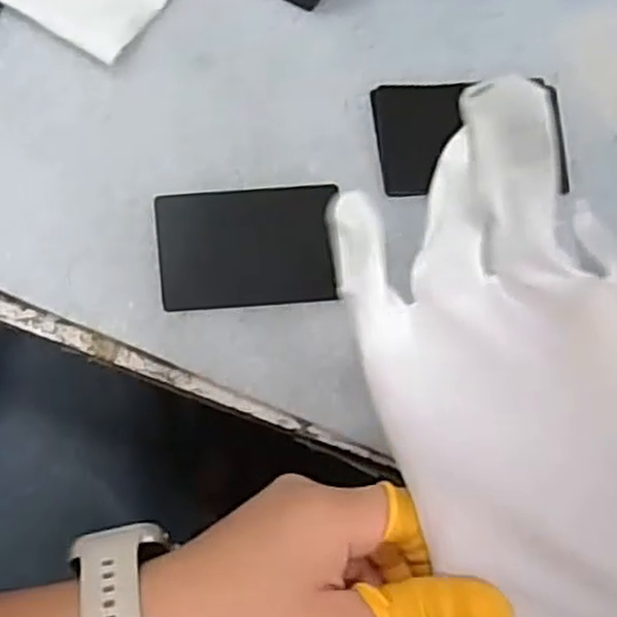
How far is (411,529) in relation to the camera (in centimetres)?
27.9

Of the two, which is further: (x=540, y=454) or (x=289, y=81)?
(x=289, y=81)

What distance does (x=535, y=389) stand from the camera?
257mm

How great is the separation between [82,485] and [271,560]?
241mm

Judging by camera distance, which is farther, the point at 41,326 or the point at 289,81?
the point at 289,81

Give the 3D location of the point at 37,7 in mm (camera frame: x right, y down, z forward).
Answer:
(-126, -141, 326)

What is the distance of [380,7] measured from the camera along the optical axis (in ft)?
1.208

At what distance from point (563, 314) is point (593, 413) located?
3.0 centimetres

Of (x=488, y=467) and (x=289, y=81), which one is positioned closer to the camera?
(x=488, y=467)

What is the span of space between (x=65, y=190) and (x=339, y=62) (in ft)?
0.473

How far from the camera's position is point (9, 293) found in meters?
0.312

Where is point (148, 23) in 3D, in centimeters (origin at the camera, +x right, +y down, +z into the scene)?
(-7.5, -13.5, 33.8)

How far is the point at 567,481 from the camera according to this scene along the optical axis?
256 millimetres

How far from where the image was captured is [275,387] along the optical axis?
337 millimetres

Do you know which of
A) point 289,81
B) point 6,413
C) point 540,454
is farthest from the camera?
point 6,413

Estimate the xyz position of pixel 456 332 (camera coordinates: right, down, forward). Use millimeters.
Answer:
(46, 7, 263)

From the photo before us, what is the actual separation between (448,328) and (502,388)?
2.4 cm

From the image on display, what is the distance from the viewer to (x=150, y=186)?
0.332 meters

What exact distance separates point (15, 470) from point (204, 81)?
0.258 meters

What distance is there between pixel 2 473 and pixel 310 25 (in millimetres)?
309

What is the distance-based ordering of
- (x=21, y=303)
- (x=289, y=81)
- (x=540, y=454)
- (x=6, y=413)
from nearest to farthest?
(x=540, y=454) < (x=21, y=303) < (x=289, y=81) < (x=6, y=413)

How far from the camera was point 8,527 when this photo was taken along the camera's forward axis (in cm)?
42.8

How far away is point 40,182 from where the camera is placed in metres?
0.322
